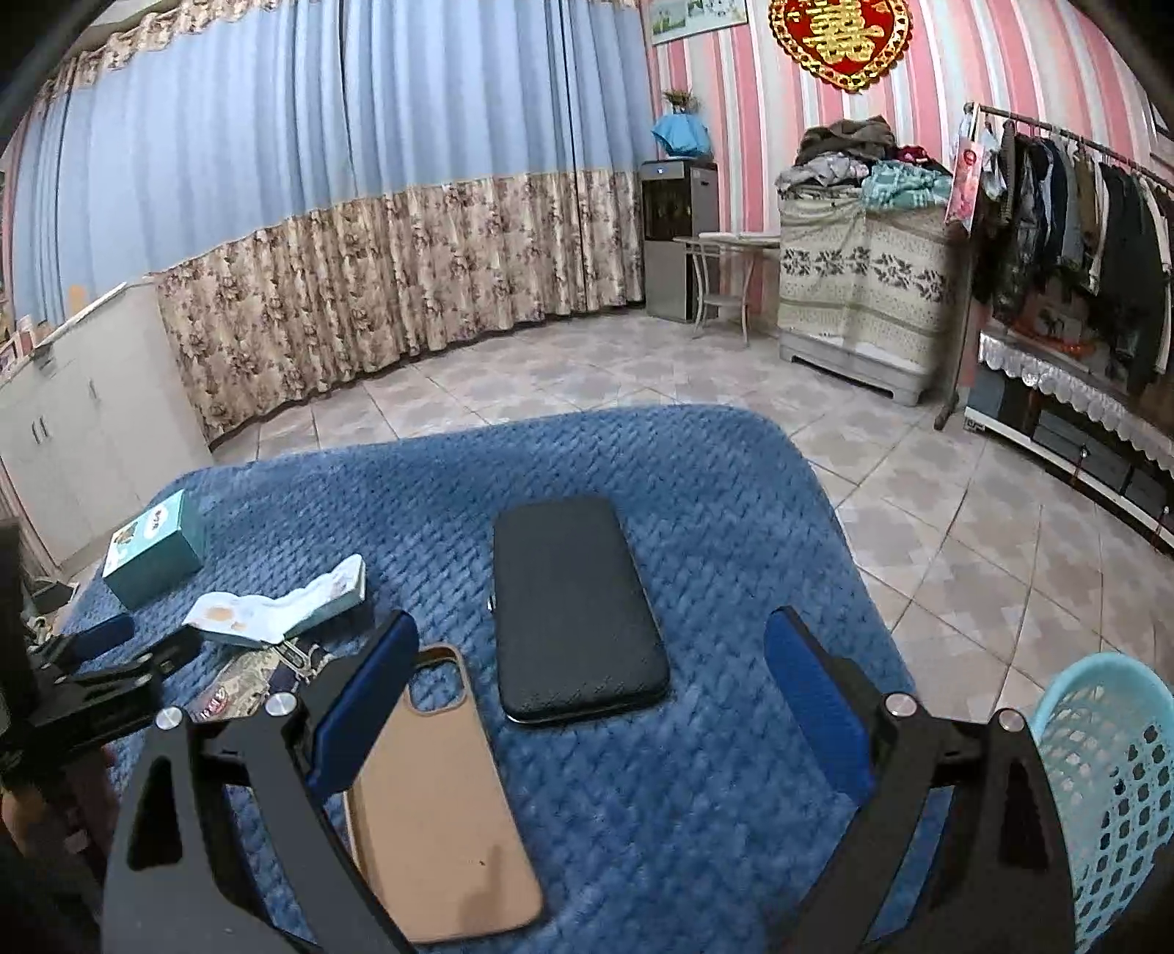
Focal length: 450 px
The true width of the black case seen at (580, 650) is 0.079 metres.
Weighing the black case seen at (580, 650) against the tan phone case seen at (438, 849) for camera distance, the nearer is the tan phone case.
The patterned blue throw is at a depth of 0.141 metres.
